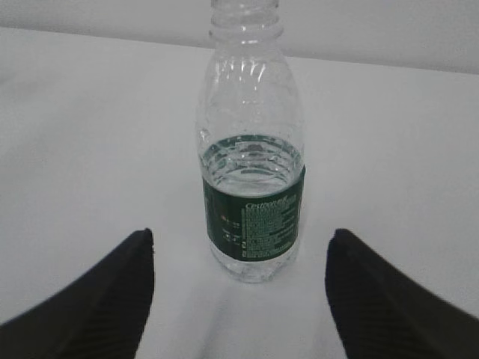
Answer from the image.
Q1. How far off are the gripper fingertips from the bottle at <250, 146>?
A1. roughly 7.1 centimeters

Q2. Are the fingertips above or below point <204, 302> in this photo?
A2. above

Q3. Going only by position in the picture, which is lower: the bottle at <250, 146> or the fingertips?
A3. the fingertips

